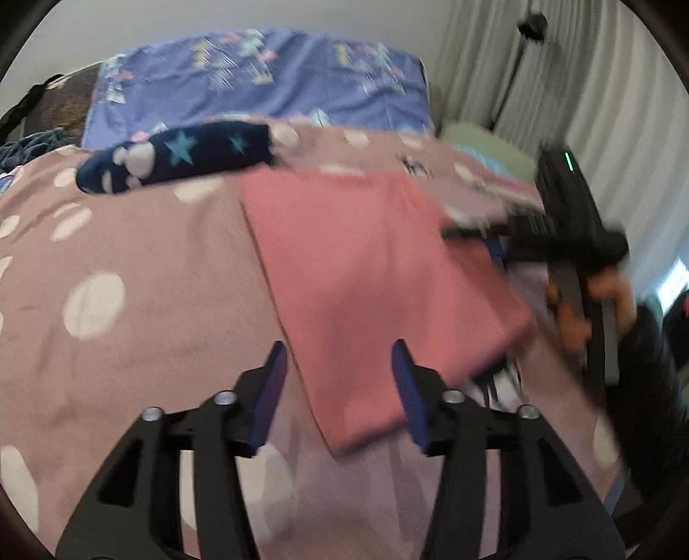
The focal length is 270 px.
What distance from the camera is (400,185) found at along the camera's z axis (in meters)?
0.314

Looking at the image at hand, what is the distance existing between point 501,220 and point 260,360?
0.666ft

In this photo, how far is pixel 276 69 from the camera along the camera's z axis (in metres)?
0.775

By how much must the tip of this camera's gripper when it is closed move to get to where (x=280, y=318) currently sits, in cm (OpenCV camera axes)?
(-3.9, -0.8, 4.7)

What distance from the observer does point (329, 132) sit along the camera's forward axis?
652 mm

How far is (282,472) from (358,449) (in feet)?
0.146

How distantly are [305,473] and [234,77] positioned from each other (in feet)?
3.676

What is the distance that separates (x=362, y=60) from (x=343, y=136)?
650mm

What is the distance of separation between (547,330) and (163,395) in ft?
1.139

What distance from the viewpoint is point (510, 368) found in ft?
0.600

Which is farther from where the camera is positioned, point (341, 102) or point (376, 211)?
point (341, 102)

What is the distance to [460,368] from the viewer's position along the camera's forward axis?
16.0cm

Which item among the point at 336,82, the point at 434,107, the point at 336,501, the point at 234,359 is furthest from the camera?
the point at 434,107

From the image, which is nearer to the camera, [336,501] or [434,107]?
[336,501]

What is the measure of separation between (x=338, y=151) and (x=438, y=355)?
0.574m

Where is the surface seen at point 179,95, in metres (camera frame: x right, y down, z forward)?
(-0.586, -0.675, 0.667)

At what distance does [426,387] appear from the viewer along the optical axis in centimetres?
8.3

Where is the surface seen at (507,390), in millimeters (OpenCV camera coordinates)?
(134, 90, 167)

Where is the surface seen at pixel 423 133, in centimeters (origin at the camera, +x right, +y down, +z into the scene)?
(38.3, -65.7, 103.1)

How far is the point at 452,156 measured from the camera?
0.735m

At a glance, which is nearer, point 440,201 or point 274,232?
point 274,232

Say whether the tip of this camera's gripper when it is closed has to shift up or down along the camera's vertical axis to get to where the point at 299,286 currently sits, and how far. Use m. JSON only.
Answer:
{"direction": "up", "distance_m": 0.029}

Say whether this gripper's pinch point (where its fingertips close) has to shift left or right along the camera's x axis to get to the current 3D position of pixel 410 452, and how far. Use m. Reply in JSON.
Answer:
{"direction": "right", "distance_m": 0.043}

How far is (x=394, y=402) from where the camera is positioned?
5.65 inches

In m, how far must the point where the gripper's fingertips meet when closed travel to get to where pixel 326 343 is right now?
0.036

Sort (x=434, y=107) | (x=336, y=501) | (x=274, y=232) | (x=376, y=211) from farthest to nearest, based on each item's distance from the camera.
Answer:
(x=434, y=107) > (x=376, y=211) > (x=274, y=232) > (x=336, y=501)

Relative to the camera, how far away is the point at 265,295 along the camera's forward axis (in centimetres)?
19.4
